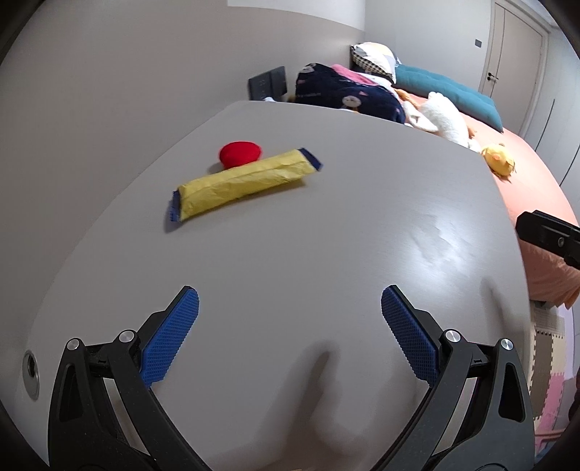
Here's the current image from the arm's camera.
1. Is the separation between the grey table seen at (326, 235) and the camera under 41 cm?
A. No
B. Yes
B
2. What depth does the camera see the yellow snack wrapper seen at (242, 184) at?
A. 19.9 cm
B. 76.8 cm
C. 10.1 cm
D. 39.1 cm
A
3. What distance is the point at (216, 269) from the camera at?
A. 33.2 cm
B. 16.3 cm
B
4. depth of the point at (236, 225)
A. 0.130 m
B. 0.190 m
B
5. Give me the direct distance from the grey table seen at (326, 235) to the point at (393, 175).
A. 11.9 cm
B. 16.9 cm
A
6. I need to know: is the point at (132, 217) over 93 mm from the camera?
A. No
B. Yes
B
